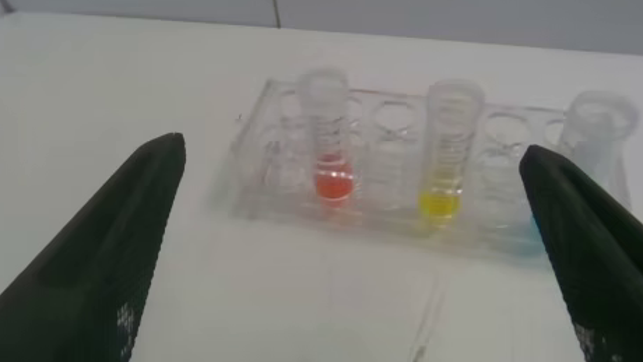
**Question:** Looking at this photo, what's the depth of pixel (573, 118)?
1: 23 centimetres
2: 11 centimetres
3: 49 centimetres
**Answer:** 1

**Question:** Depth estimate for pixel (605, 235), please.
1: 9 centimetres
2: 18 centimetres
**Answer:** 1

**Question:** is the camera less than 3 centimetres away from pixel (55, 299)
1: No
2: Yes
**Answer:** 1

